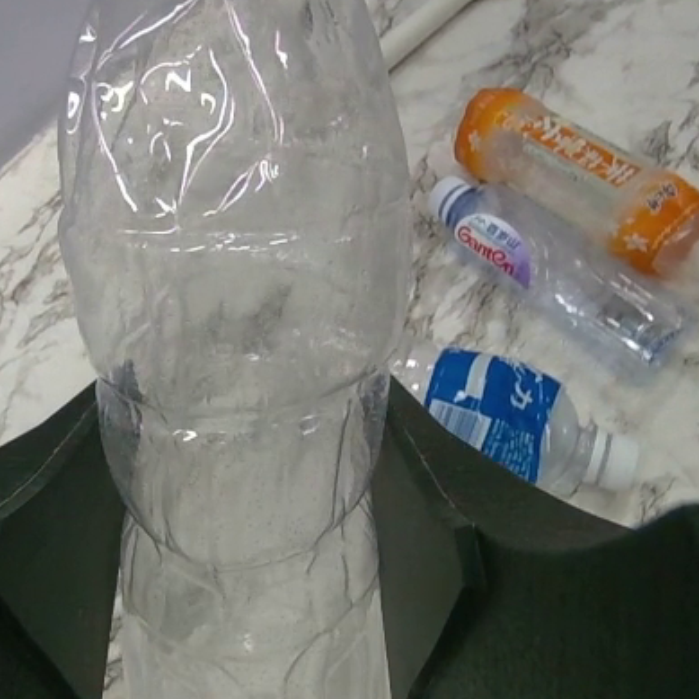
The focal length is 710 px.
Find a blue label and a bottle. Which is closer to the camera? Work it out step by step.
Blue label: at (489, 401), depth: about 38.1 cm
Bottle: at (633, 207), depth: about 42.6 cm
Comparison: 38.1 < 42.6
Closer: blue label
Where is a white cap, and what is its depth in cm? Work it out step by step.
Location: (613, 460)
Edges: (607, 487), (619, 436)
Apparent size = sqrt((619 - 607)^2 + (487 - 436)^2) = 52 px
Actual size: about 2.8 cm
Depth = focal length * actual size / apparent size = 710 * 2.8 / 52 = 38.2 cm
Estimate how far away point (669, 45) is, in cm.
57.1
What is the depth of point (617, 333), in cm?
44.5
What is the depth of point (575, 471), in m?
0.394
